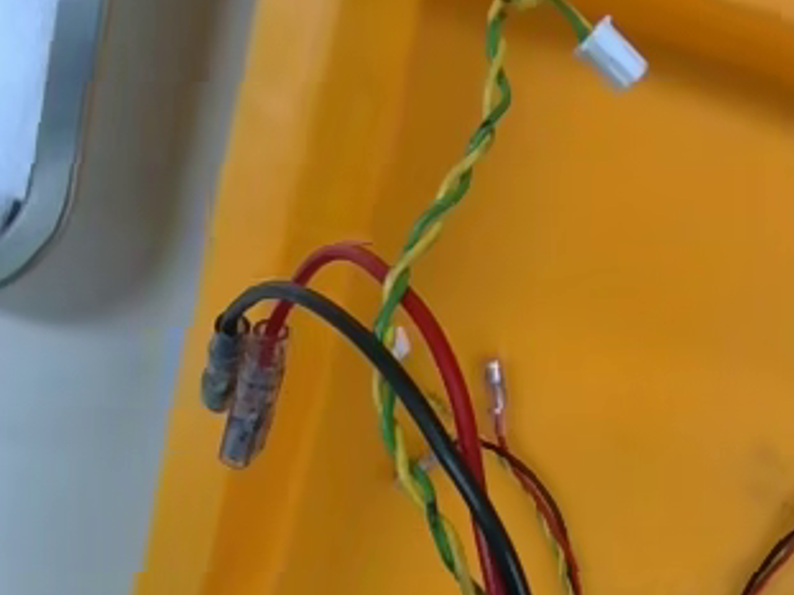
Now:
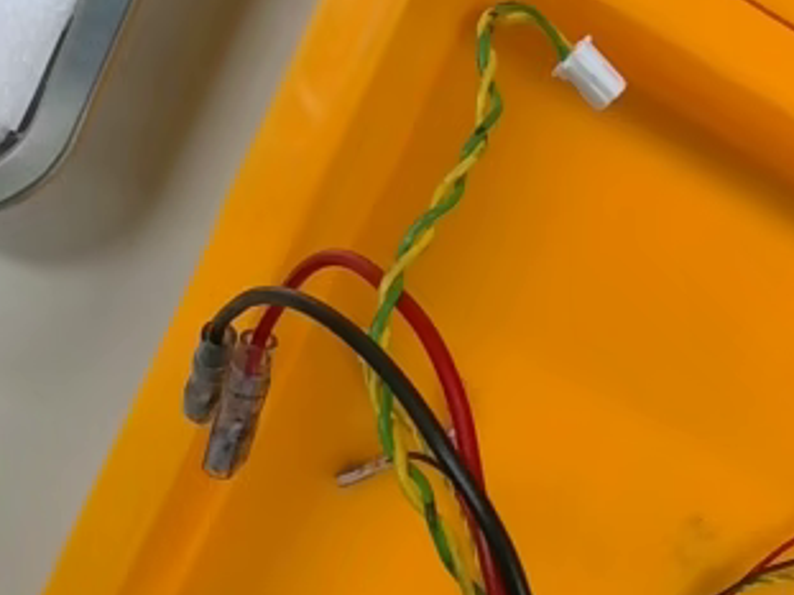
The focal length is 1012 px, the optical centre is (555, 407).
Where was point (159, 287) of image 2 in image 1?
[190, 323]
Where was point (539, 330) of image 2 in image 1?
[564, 290]
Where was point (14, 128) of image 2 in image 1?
[19, 196]
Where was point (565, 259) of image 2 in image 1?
[575, 213]
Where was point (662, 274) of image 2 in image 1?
[677, 208]
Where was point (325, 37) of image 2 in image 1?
[272, 38]
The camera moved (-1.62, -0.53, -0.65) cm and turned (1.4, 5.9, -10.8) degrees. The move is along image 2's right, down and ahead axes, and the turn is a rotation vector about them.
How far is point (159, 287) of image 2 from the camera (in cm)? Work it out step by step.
In image 1: (190, 323)
Lens distortion: small
With the camera's turn undone = (190, 323) rotated by (-1.4, -5.9, 10.8) degrees = (90, 265)
Parallax in x = 90 - 159 = -69 px
Pixels from centre = 90 - 555 = -465 px
Depth = (focal length · move right - pixels from centre · move ahead) / parallax = (1012 · (-1.62) - (-465) · (-0.65)) / (-69) = (-1639.44 - 302.25) / (-69) = -1941.69 / (-69) = 28.1 cm
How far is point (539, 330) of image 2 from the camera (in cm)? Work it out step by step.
In image 1: (564, 290)
Lens distortion: small
With the camera's turn undone = (564, 290) rotated by (-1.4, -5.9, 10.8) degrees = (480, 308)
Parallax in x = 480 - 539 = -59 px
Pixels from centre = 480 - 555 = -75 px
Depth = (focal length · move right - pixels from centre · move ahead) / parallax = (1012 · (-1.62) - (-75) · (-0.65)) / (-59) = (-1639.44 - 48.75) / (-59) = -1688.19 / (-59) = 28.6 cm
